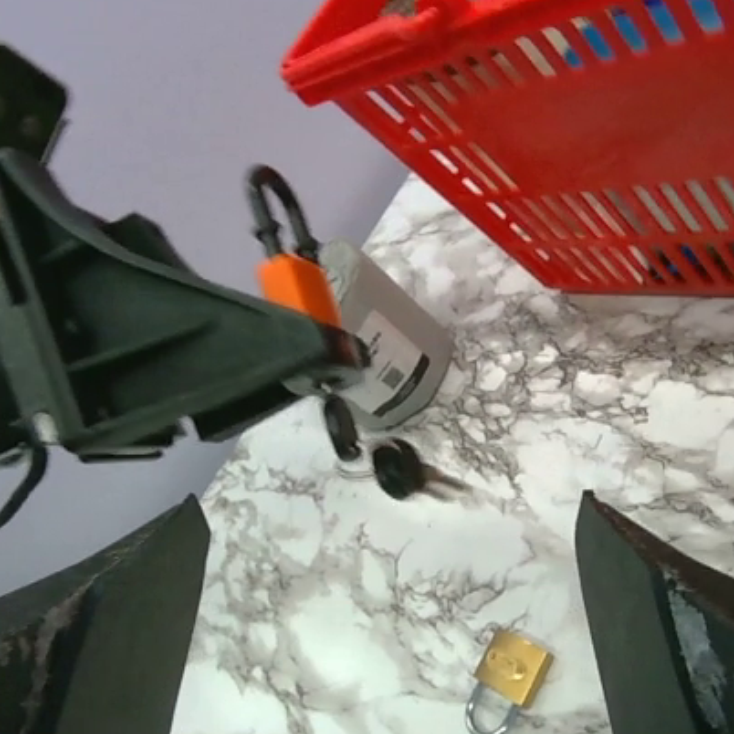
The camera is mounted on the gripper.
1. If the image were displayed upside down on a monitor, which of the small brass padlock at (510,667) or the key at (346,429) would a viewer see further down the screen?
the key
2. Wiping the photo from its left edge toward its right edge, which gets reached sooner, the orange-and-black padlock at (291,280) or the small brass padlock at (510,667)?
the orange-and-black padlock
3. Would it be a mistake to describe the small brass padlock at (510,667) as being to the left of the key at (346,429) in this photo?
yes
